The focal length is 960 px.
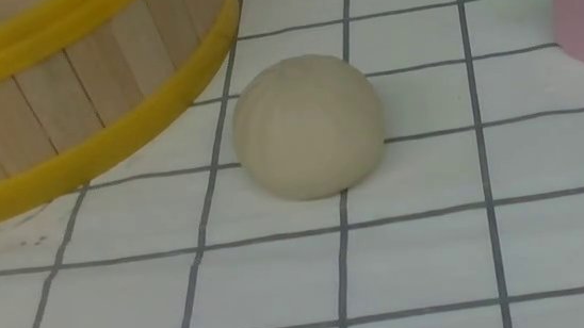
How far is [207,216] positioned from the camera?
331mm

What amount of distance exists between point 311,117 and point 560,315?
0.10 meters

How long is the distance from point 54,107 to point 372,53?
12.1 cm

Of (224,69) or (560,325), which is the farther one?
(224,69)

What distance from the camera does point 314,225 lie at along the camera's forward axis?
1.036ft

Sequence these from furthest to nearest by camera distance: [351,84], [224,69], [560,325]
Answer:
[224,69]
[351,84]
[560,325]

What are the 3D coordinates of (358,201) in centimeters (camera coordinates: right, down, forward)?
(2.2, 1.3, 32.1)

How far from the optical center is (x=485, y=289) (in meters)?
0.28

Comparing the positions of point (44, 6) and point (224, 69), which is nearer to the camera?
point (44, 6)

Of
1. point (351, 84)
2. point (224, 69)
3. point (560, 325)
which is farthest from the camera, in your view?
point (224, 69)

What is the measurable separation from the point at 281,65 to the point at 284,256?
0.07 m

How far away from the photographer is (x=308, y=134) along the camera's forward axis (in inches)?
12.54

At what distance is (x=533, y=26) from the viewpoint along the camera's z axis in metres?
0.37

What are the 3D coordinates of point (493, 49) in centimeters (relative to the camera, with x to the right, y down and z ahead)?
(7.7, -4.4, 36.6)

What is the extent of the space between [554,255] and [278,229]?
89 mm

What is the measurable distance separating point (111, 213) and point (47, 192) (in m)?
0.03

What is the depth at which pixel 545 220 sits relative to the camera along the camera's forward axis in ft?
0.97

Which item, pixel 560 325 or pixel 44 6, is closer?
pixel 560 325

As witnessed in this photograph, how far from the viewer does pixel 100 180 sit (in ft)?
1.21

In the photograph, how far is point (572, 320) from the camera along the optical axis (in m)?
0.27

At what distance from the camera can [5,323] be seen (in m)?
0.33

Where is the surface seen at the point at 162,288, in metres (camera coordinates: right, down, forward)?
(-0.040, 0.039, 0.312)

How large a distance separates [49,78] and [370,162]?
4.35 inches
